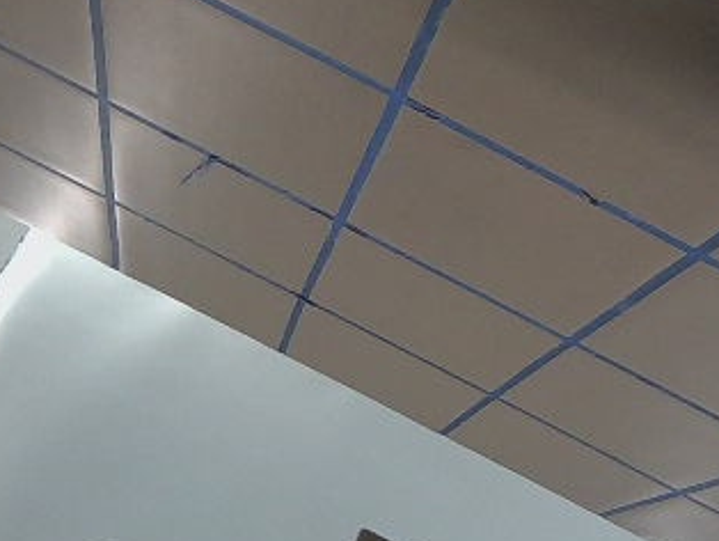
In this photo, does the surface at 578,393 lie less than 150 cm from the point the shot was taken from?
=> Yes.
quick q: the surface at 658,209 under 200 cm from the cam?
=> Yes.
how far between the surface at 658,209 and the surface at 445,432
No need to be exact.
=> Approximately 72 cm.
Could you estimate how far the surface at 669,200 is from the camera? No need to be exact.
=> Approximately 71 cm.
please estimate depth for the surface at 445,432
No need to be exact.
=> Approximately 140 cm.
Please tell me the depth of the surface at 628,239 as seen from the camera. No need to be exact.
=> Approximately 77 cm.
